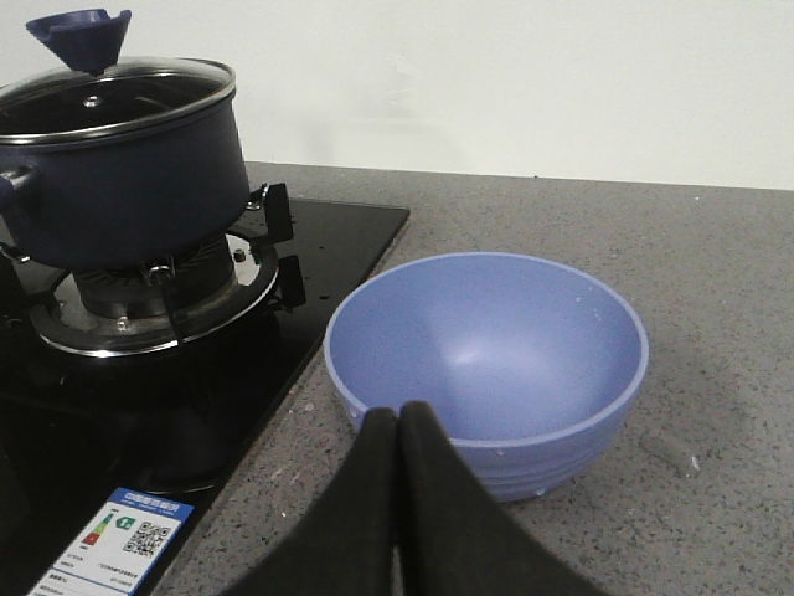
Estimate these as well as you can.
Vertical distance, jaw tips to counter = 6 inches.
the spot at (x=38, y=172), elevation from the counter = 5 inches.
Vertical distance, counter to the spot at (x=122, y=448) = 0 inches.
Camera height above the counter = 10 inches.
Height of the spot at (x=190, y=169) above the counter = 5 inches.
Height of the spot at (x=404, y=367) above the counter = 1 inch.
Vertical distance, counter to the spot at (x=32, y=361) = 0 inches.
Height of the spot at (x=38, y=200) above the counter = 5 inches.
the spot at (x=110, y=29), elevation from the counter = 8 inches.
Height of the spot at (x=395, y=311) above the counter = 2 inches.
